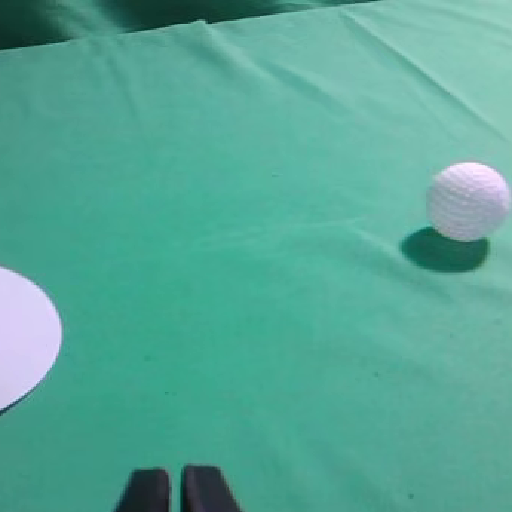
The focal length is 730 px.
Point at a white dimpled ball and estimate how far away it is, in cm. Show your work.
Position in the image: (469, 196)
Edge pixels: (469, 163), (469, 241)
Span in the image = 241 − 163 = 78 px
Real span ≈ 3.8 cm
Depth = focal length × real span / span in the image = 730 × 3.8 / 78 = 35.6 cm
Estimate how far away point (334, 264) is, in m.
0.379
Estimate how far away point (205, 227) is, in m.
0.413
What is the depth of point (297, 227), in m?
0.408
